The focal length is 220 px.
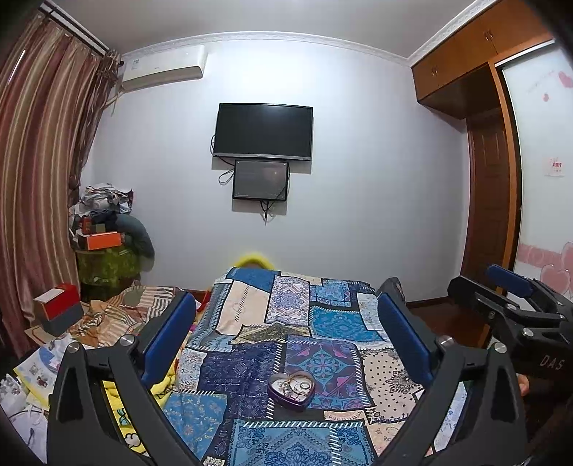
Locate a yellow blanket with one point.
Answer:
[118, 403]

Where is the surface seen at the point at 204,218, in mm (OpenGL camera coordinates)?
(-635, 110, -1642)

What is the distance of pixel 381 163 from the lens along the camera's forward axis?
1.666 m

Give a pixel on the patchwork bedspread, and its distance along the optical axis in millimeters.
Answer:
[322,323], 803 millimeters

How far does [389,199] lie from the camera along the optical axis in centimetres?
171.3

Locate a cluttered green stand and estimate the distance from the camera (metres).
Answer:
(104,265), 1.167 metres

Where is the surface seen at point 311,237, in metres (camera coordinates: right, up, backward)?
(0.189, -0.038, -1.718)

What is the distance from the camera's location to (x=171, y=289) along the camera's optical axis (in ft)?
3.543

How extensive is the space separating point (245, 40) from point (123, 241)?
1.992m

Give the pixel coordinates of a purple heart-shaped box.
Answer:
(290, 390)

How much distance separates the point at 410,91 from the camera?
1587mm

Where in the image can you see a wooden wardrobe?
[486,213]

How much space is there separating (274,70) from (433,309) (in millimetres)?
2687

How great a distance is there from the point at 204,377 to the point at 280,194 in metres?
1.318

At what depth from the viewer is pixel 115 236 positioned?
1.225 metres

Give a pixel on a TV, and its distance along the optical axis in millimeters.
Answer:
(264,130), 1514 millimeters

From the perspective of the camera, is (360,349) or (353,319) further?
(353,319)

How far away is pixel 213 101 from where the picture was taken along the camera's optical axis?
4.968ft

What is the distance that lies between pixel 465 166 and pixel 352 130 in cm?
138.5

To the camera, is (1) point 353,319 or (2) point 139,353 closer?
(2) point 139,353

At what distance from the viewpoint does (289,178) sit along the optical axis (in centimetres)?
164.2

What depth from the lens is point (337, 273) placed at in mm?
1777

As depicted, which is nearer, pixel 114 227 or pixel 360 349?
pixel 360 349
